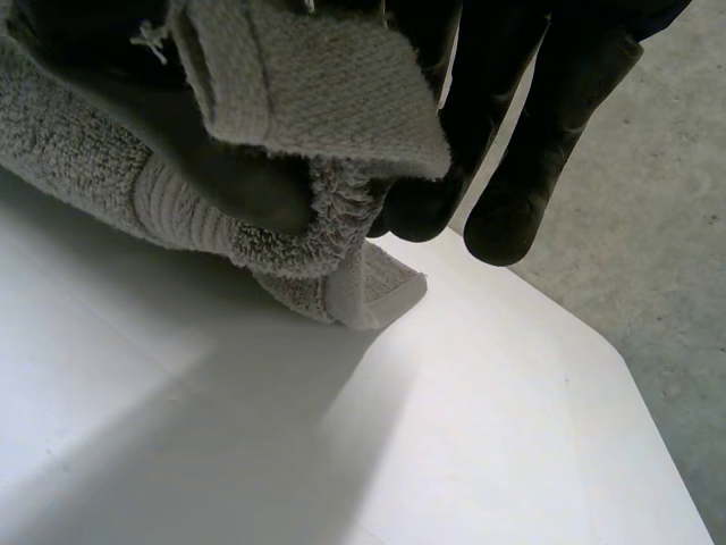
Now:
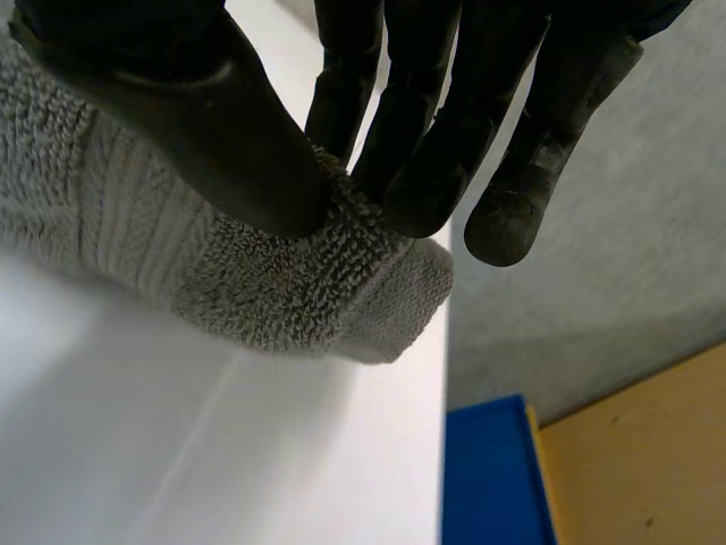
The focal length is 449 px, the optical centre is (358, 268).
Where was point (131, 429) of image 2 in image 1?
out of view
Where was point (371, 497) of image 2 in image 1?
out of view
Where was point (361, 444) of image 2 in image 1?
out of view
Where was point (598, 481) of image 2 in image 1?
out of view
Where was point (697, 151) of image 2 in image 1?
out of view
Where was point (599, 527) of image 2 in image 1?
out of view
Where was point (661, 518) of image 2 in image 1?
out of view
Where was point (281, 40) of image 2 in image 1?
[461, 259]
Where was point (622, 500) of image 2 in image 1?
out of view
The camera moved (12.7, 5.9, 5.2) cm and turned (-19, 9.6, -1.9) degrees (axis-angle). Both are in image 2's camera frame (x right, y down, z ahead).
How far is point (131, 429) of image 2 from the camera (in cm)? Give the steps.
Same point in image 1: out of view, so can't triangulate
Depth by eye: about 17.8 cm
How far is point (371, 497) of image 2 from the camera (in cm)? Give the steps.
Same point in image 1: out of view, so can't triangulate
Depth by eye: about 26.1 cm
